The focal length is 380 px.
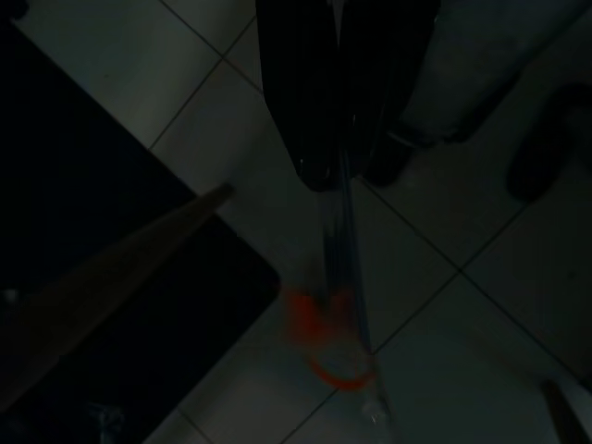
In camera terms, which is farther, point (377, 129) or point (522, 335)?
point (522, 335)

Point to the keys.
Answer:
[331, 339]

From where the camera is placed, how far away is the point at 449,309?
63.1 centimetres

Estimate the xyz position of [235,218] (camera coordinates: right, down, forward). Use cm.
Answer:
(-11.1, 0.2, 68.4)

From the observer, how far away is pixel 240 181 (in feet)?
2.229

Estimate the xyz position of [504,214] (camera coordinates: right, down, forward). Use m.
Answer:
(0.340, -0.006, 0.609)

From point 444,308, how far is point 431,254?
94 mm

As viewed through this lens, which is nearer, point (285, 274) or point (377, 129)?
point (377, 129)

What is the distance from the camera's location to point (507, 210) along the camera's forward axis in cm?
60.8

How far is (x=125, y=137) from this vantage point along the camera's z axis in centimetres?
70.8

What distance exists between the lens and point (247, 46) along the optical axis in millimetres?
657

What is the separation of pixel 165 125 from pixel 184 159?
0.074 m

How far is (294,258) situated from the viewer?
67.5 centimetres

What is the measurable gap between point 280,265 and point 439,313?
11.23 inches

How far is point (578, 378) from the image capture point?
0.612 metres

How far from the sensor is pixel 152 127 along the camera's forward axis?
0.708m

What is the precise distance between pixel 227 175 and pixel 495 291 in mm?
501

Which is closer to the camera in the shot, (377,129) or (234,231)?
(377,129)
